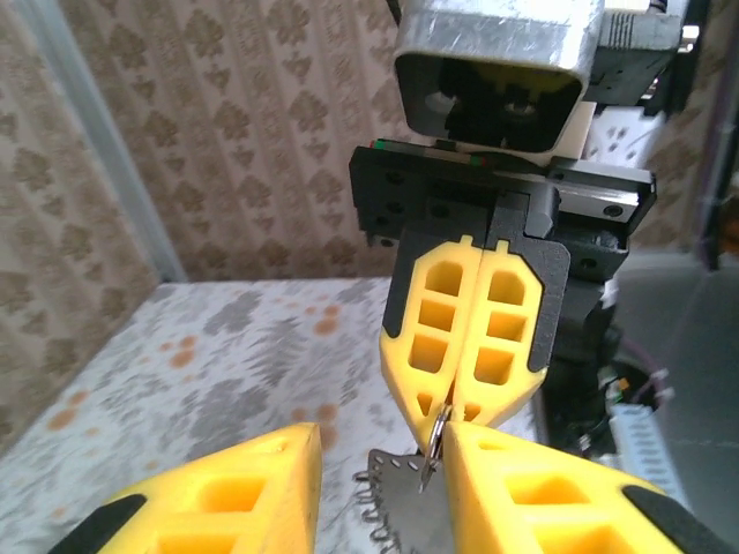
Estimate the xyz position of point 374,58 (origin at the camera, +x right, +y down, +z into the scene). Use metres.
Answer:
(0.002, -0.330, 0.673)

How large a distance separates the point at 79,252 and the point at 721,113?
1039 millimetres

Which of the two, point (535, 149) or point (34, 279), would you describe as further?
point (34, 279)

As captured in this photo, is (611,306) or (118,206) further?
(118,206)

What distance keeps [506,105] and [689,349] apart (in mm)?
631

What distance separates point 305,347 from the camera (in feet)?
2.31

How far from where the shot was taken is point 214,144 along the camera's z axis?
0.80m

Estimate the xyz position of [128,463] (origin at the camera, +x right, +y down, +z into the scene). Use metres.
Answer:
(-0.315, 0.239, 0.573)

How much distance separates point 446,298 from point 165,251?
37.29 inches

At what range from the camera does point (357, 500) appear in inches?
19.03

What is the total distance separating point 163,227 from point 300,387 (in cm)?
51.8

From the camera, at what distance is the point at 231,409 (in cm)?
62.5

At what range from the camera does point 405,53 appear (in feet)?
0.32

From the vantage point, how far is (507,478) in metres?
0.07

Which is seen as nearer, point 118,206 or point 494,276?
point 494,276

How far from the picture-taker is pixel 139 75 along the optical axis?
2.468ft

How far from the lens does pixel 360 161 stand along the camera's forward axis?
0.503 feet

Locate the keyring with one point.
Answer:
(438, 428)
